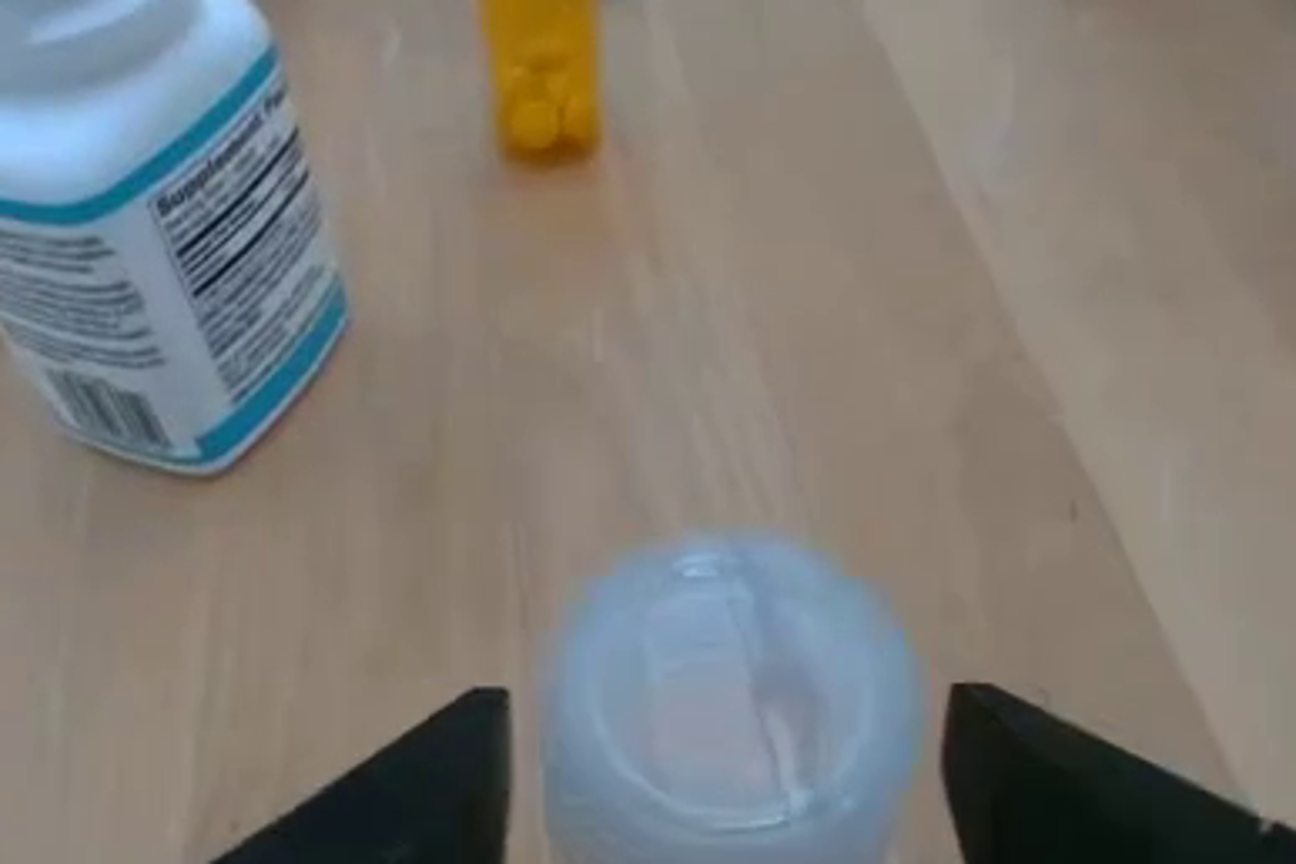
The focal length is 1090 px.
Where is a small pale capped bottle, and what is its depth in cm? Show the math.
Position in the image: (725, 781)
Opposite edges: (543, 741), (892, 834)
Apparent size = √((892 − 543)² + (834 − 741)²) = 361 px
Physical size ≈ 3.1 cm
Depth = focal length × physical size ÷ apparent size = 1090 × 3.1 ÷ 361 = 9.4 cm
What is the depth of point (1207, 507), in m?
0.173
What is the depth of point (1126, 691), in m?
0.154
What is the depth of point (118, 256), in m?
0.146
